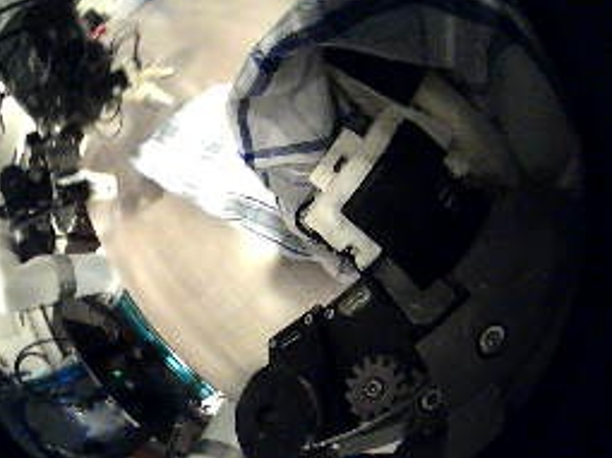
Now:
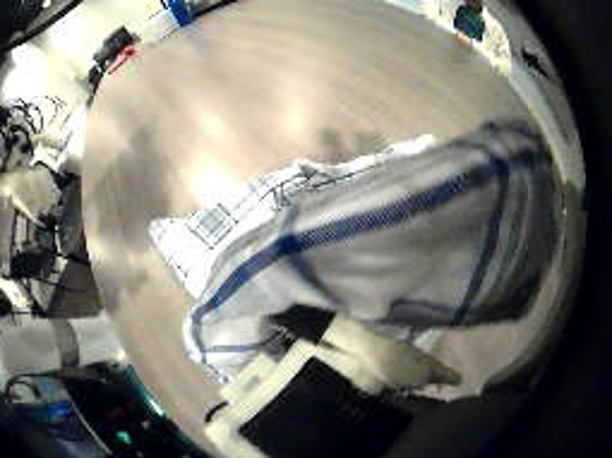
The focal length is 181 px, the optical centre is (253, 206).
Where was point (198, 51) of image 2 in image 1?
[166, 18]
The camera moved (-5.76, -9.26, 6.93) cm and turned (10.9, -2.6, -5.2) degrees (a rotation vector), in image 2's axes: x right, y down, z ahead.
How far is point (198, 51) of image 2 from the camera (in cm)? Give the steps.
Match in image 1: (166, 18)
Lens distortion: too large to triangulate
Depth ≈ 38.9 cm
